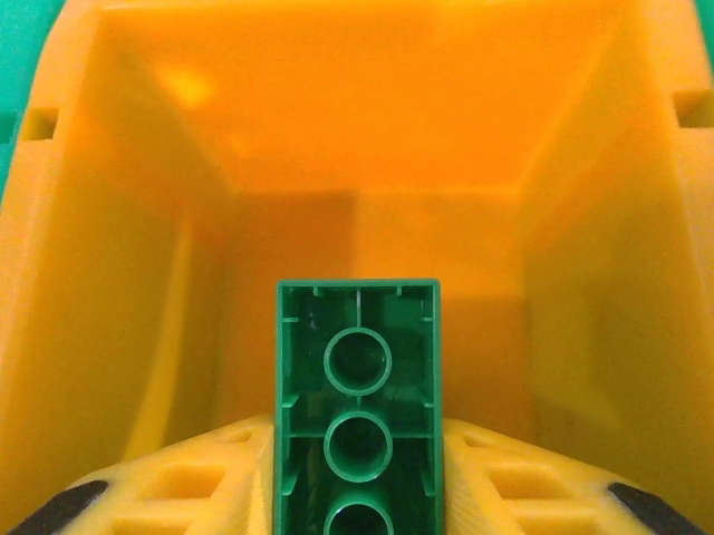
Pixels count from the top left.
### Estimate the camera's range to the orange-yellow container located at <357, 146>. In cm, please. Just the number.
12.7

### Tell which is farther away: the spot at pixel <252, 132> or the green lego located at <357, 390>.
spot at pixel <252, 132>

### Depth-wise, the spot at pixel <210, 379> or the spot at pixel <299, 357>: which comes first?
spot at pixel <299, 357>

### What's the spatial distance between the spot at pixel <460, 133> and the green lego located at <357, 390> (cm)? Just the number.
7.5

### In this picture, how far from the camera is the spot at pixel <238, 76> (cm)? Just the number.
10.0

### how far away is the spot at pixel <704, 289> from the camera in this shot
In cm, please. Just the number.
6.1

